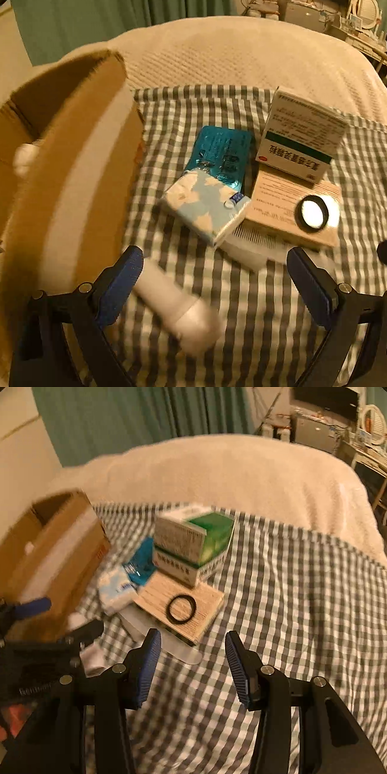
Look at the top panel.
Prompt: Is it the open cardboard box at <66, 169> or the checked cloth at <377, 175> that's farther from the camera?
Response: checked cloth

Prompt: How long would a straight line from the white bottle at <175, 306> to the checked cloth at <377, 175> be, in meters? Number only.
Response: 0.336

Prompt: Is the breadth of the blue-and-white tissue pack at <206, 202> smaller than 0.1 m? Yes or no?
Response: yes

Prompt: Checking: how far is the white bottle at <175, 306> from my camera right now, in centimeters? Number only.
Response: 13.3

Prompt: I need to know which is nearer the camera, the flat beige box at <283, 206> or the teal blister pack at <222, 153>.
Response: flat beige box

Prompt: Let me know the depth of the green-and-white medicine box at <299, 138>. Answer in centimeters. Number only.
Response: 15.9

